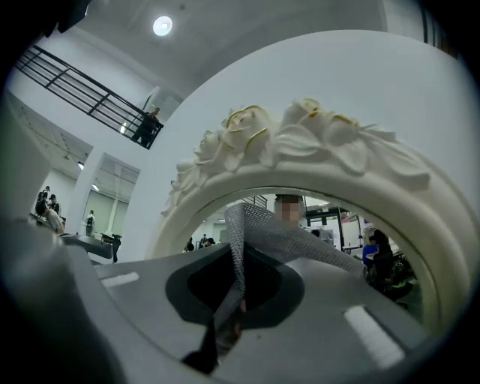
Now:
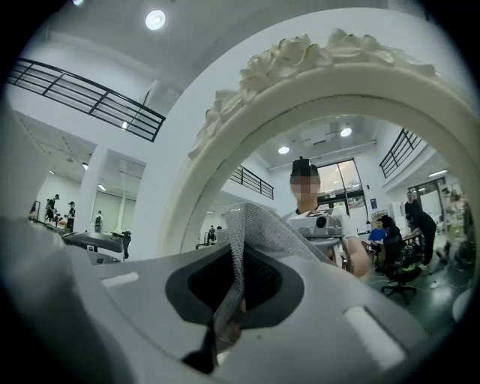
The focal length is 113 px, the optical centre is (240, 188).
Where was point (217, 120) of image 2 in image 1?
[179, 193]
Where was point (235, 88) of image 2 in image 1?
[192, 163]
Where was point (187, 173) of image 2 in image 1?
[161, 228]
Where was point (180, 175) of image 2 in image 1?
[156, 226]
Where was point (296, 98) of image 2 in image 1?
[242, 188]
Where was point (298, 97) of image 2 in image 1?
[243, 187]
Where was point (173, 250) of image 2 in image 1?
hidden
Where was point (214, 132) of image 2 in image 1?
[177, 203]
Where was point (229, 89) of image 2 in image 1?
[188, 164]
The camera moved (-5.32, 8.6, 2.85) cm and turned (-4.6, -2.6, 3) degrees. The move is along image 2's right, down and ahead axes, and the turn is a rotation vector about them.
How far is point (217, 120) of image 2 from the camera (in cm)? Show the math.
Same point in image 1: (179, 193)
Lens distortion: too large to triangulate
Depth ≈ 13.1 cm
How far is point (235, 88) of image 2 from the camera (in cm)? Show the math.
Same point in image 1: (192, 163)
Lens distortion: too large to triangulate
Depth ≈ 11.7 cm
